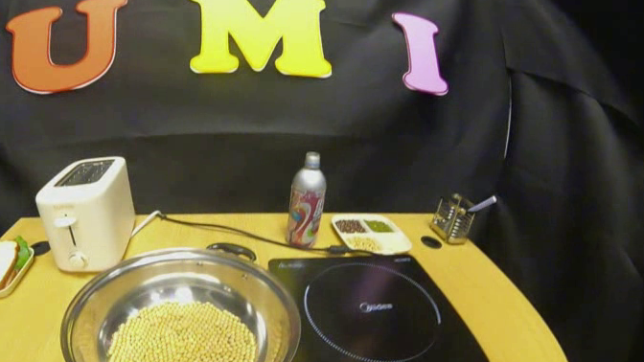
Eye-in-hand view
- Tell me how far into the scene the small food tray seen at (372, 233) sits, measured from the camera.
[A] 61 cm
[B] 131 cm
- [A] 61 cm
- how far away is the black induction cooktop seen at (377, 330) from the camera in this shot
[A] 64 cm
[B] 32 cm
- [B] 32 cm
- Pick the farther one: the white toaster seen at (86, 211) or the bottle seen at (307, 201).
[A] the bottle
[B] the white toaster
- [A] the bottle
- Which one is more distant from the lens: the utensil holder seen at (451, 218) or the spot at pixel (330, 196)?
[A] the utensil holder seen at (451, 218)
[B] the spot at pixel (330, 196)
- [B] the spot at pixel (330, 196)
